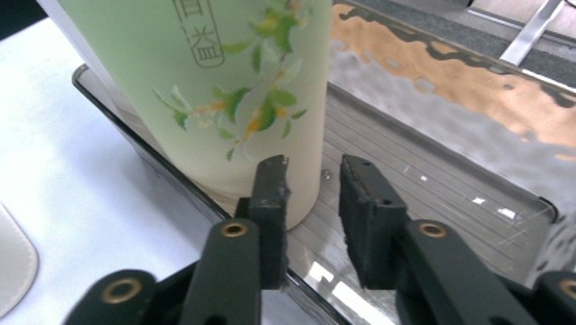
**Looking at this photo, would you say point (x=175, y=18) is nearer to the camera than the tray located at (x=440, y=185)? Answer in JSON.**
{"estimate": true}

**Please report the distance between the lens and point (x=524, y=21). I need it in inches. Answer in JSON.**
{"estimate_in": 49.2}

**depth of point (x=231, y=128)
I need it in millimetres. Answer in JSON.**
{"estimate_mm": 96}

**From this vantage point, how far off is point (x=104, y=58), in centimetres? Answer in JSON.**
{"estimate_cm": 8.2}

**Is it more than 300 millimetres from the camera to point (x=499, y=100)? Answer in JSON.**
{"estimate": false}

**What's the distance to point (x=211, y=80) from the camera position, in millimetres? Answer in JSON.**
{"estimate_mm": 79}

